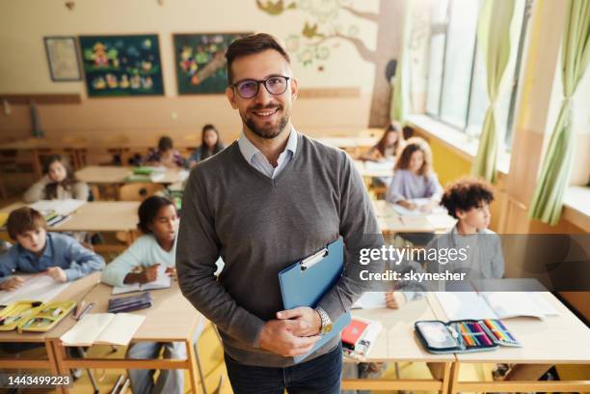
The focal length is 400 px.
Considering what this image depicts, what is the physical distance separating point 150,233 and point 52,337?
781mm

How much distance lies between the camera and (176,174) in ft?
14.9

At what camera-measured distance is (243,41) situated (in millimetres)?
1045

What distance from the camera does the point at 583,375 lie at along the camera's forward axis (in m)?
2.20

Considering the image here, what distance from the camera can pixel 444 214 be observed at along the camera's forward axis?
332 cm

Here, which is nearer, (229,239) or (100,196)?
(229,239)

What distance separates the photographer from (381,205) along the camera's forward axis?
360cm

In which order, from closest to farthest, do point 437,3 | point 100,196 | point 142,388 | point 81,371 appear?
1. point 142,388
2. point 81,371
3. point 100,196
4. point 437,3

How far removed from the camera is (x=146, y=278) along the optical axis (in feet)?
7.25

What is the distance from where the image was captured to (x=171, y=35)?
257 inches

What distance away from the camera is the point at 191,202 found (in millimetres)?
1120

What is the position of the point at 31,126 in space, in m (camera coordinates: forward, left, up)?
(6.93, 4.60, 1.22)

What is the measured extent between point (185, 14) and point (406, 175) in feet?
15.7

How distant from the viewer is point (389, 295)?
2.02m

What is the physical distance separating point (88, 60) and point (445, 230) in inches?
250

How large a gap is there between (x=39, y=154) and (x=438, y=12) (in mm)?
6895

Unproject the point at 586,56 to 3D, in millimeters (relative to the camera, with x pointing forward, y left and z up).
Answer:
(2545, -1869, 899)

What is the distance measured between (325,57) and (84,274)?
5.47m

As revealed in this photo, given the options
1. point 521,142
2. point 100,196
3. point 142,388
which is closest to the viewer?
point 142,388

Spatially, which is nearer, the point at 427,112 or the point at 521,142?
the point at 521,142

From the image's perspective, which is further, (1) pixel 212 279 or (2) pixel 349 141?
(2) pixel 349 141

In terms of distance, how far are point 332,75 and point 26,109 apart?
529 centimetres

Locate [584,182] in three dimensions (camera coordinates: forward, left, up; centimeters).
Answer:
(305, -223, 11)
